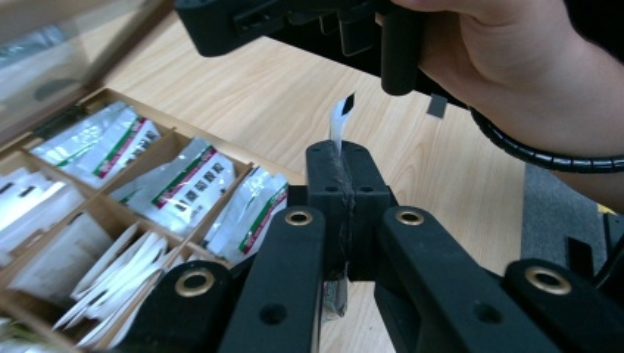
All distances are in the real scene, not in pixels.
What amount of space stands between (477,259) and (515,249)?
4.4 centimetres

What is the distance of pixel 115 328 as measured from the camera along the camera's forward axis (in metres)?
0.153

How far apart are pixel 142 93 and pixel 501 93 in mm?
368

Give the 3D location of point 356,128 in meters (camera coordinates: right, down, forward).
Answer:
(0.052, -0.056, 0.375)

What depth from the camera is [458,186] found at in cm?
33.6

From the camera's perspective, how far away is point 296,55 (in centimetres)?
46.0

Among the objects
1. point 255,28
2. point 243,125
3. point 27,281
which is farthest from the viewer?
point 243,125

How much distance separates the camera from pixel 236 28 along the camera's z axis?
0.142 meters

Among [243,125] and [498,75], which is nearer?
[498,75]

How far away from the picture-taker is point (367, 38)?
0.190m

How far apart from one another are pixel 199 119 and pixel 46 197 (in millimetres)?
178

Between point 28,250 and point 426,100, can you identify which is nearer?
point 28,250

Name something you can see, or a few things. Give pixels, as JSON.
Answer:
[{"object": "thin shiny tea packet", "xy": [340, 122]}]

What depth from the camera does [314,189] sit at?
91 mm

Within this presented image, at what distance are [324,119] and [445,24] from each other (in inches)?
8.07

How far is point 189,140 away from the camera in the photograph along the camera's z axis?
24.1 centimetres

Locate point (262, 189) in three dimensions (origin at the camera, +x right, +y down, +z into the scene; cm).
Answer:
(-3.3, 0.8, 21.5)

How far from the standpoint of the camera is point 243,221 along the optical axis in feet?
0.651
